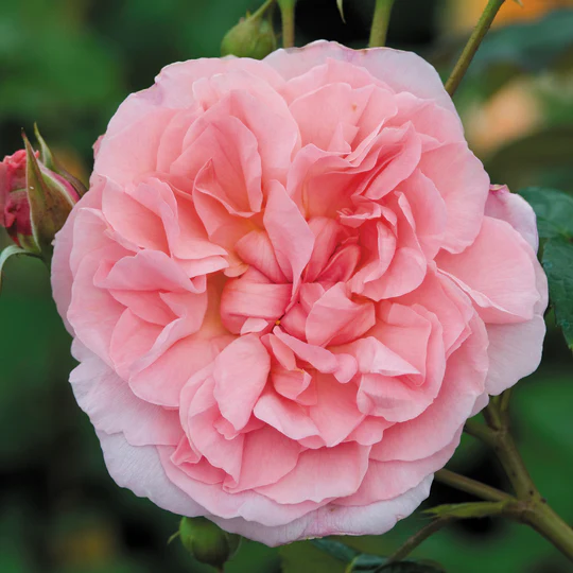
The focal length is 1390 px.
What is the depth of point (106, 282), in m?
0.263
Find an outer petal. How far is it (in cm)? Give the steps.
Position in the image: (334, 520)
Edges: (215, 522), (426, 497)
Apparent span = √((426 - 215)² + (522 - 497)²) = 212 px
Physical span ≈ 3.9 cm
Distance = focal length × physical span / apparent span = 1390 × 3.9 / 212 = 25.6 cm
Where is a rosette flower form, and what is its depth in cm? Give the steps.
Position in the image: (294, 292)
Edges: (230, 530), (358, 54)
Apparent span = √((358 - 230)² + (530 - 54)²) = 493 px
Physical span ≈ 9.4 cm
Distance = focal length × physical span / apparent span = 1390 × 9.4 / 493 = 26.5 cm
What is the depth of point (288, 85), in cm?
27.0
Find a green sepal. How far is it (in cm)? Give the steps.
Position in the image: (45, 203)
Edges: (24, 134), (50, 258)
Apparent span = √((50 - 24)² + (258 - 134)²) = 127 px
Physical span ≈ 2.6 cm
Distance = focal length × physical span / apparent span = 1390 × 2.6 / 127 = 28.5 cm
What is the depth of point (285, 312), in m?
0.272
